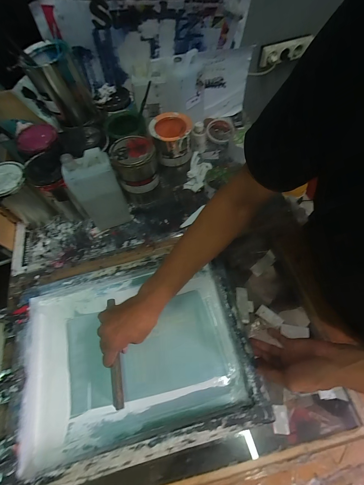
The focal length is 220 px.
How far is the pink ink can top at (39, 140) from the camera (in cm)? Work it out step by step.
Edges: (16, 138), (57, 138)
Actual size ~ 10.2 cm
Size in pixels = 57 - 16 = 41 px
Distance from the camera = focal length * actual size / size in pixels = 220 * 10.2 / 41 = 54.7 cm
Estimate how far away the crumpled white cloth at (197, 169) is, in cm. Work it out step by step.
Edges: (196, 151), (185, 189)
Actual size ~ 11.4 cm
Size in pixels = sqrt((196 - 185)**2 + (189 - 151)**2) = 40 px
Distance from the camera = focal length * actual size / size in pixels = 220 * 11.4 / 40 = 62.7 cm
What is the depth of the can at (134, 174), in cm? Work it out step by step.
Edges: (125, 136), (152, 202)
Actual size ~ 18.9 cm
Size in pixels = sqrt((152 - 125)**2 + (202 - 136)**2) = 71 px
Distance from the camera = focal length * actual size / size in pixels = 220 * 18.9 / 71 = 58.6 cm
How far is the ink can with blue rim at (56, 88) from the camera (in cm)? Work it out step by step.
Edges: (42, 42), (83, 125)
Actual size ~ 22.4 cm
Size in pixels = sqrt((83 - 42)**2 + (125 - 42)**2) = 93 px
Distance from the camera = focal length * actual size / size in pixels = 220 * 22.4 / 93 = 53.0 cm
